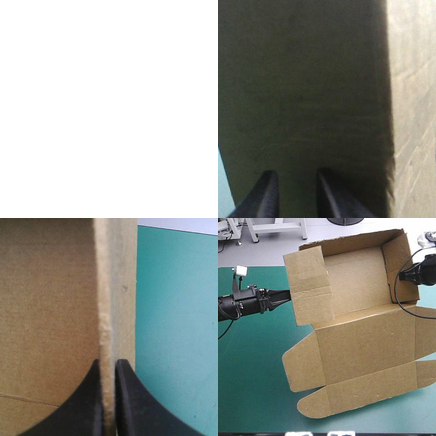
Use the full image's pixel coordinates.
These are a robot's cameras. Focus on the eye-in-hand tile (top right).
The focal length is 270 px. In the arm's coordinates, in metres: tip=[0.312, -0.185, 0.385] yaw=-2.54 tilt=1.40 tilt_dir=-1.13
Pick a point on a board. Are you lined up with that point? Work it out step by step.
Board: pixel (302, 82)
Spot straight below the gripper: (298, 188)
Gap right in the picture: about -0.030 m
Gap up in the picture: about 0.012 m
Picture right, in the arm's axes = (cos(yaw), sin(yaw)) = (cos(-2.54), sin(-2.54)) = (-0.824, -0.566)
Picture up, in the arm's axes = (-sin(yaw), cos(yaw)) = (0.566, -0.824)
Move = gap right * picture right + gap up * picture up = -0.030 * (-0.824, -0.566) + 0.012 * (0.566, -0.824) = (0.032, 0.007) m
Goal = tip + move = (0.312, -0.185) + (0.032, 0.007) = (0.344, -0.178) m
Length of the move = sqrt(0.032^2 + 0.007^2) = 0.033 m
Lined up (within 0.02 m)? 0.033 >= 0.02, so no
